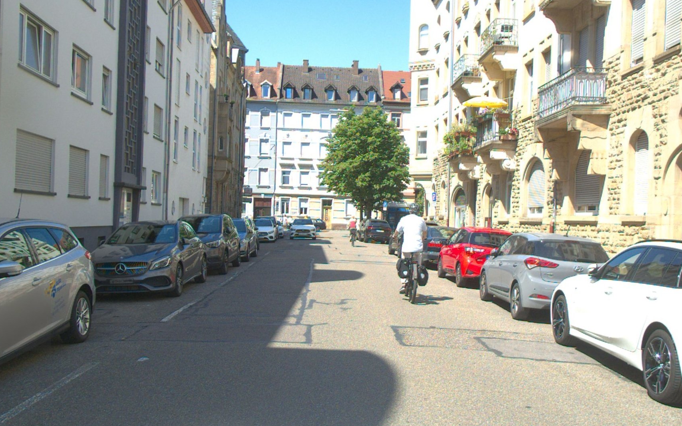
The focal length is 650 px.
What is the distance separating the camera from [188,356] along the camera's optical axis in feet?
23.0

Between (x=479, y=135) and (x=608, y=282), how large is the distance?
20672 millimetres

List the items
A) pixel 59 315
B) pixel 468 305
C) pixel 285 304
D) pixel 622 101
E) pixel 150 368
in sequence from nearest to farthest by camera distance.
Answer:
pixel 150 368 → pixel 59 315 → pixel 285 304 → pixel 468 305 → pixel 622 101

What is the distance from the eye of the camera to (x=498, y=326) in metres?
9.74

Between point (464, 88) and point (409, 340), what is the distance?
24.7 m

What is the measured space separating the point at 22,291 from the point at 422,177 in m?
39.3

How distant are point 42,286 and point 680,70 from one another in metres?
13.3

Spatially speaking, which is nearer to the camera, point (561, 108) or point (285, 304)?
point (285, 304)

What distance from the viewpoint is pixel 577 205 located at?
20.1 metres

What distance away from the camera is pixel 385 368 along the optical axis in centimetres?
664

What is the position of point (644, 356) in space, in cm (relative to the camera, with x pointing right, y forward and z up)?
(303, 645, -137)

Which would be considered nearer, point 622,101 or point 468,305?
point 468,305

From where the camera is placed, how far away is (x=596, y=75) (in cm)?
1761

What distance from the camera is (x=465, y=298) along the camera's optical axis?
1368 centimetres

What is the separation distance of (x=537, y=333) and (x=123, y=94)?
58.8ft

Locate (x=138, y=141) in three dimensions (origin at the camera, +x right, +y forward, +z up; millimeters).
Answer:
(-7942, 25362, 2664)

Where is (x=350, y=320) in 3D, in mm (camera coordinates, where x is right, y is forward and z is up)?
(147, 9847, -1570)

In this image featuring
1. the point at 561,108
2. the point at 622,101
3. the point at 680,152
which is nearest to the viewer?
the point at 680,152

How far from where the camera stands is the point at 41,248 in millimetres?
7106

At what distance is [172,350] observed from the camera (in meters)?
7.35

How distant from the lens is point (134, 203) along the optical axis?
2533 centimetres

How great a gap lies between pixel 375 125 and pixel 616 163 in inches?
1522

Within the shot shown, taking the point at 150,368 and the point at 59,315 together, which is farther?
the point at 59,315
